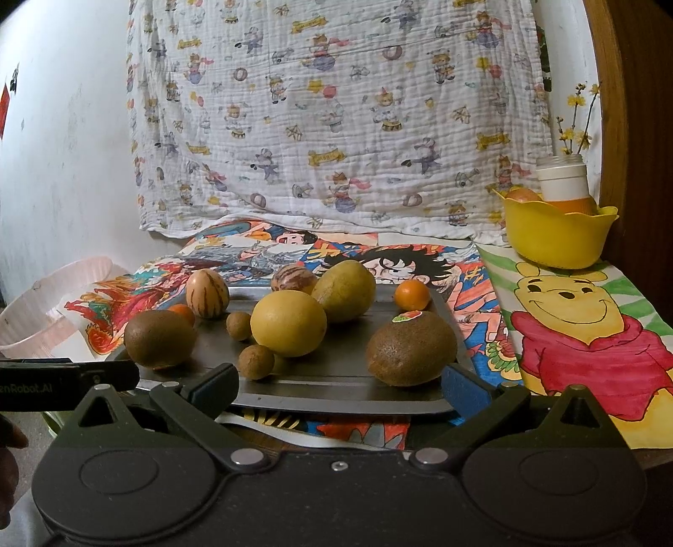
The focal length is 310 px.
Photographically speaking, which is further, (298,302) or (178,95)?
(178,95)

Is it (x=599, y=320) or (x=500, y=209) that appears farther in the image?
(x=500, y=209)

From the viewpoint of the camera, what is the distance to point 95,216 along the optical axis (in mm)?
836

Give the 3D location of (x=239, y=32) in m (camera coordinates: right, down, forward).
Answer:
(-0.216, -0.550, 0.476)

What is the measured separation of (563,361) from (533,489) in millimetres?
219

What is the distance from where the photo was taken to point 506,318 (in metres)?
0.266

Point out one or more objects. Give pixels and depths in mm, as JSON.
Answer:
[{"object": "metal tray", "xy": [337, 379], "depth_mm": 226}, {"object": "kiwi", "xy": [410, 349], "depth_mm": 192}]

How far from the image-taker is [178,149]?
0.629 meters

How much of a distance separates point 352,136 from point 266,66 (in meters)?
0.241

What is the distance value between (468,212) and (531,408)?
0.527 m

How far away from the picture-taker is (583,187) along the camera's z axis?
0.321 metres

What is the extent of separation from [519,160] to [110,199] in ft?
3.644

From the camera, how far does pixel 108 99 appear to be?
0.631 metres

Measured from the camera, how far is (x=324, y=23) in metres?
0.436

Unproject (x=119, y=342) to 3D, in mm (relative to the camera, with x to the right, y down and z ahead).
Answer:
(-245, 58, 282)

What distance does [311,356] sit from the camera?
254 mm

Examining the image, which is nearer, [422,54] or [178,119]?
[422,54]

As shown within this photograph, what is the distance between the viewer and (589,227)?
0.315 m
